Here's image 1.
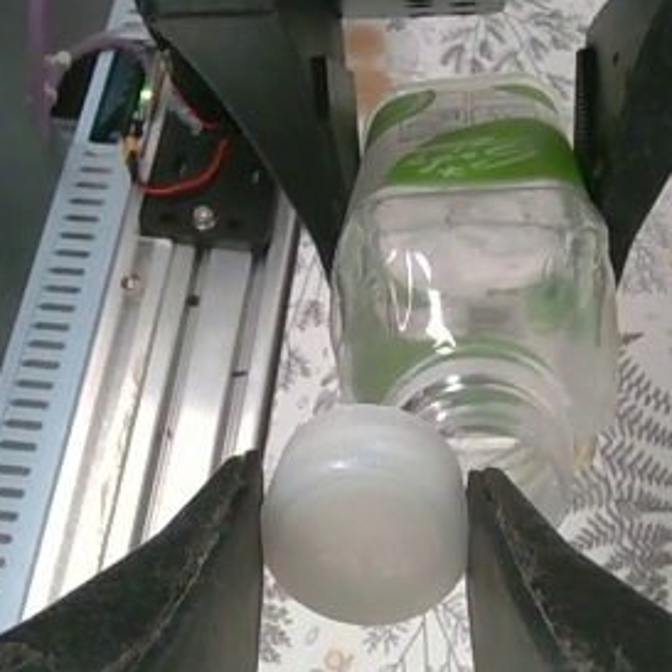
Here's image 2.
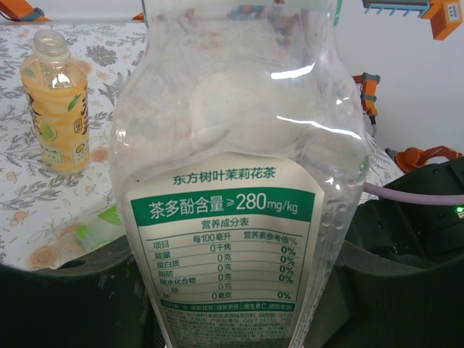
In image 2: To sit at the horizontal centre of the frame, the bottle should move right.
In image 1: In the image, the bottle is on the right.
